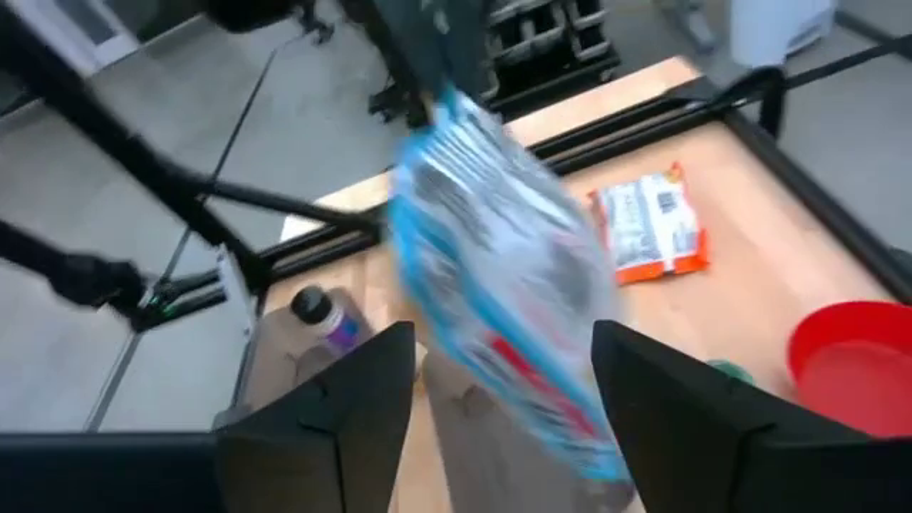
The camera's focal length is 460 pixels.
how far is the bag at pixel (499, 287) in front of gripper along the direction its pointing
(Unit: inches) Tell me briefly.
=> Roughly 0.9 inches ahead of the tips.
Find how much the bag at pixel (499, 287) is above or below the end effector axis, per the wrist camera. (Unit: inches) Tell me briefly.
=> 0.1 inches up in the tool frame.
